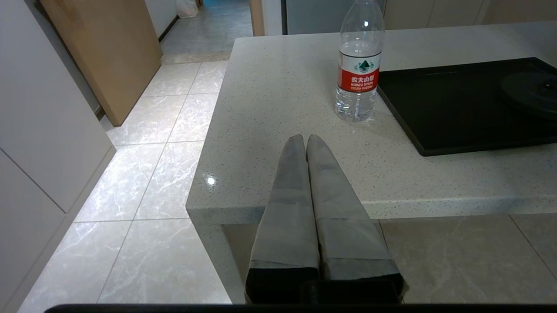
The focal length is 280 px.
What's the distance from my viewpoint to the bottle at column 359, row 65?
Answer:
0.44 m
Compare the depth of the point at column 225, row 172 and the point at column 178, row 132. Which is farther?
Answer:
The point at column 178, row 132
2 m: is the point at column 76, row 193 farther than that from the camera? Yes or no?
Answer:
No
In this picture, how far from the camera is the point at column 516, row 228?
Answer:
1.21 m
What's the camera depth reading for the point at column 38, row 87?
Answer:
1.30 m
